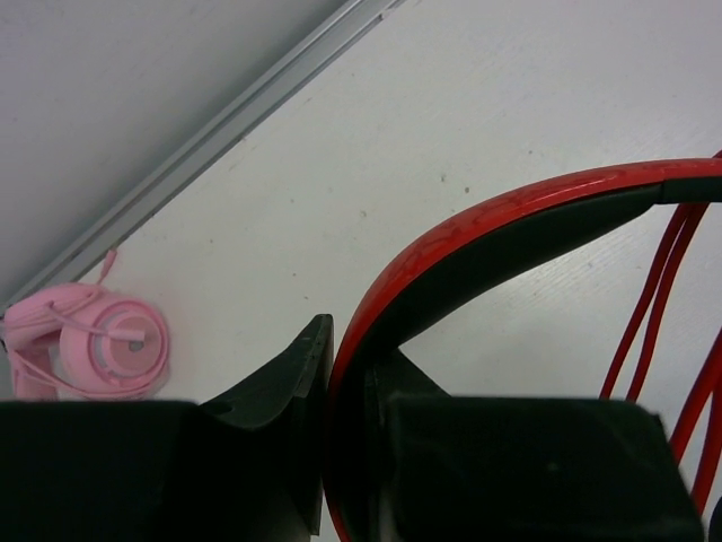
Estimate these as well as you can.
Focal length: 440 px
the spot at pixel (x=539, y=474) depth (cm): 3.0
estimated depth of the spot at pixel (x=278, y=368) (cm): 9.7
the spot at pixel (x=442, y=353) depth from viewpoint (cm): 43.5
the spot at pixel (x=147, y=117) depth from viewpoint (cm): 49.4
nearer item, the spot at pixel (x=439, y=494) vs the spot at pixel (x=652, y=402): spot at pixel (x=439, y=494)
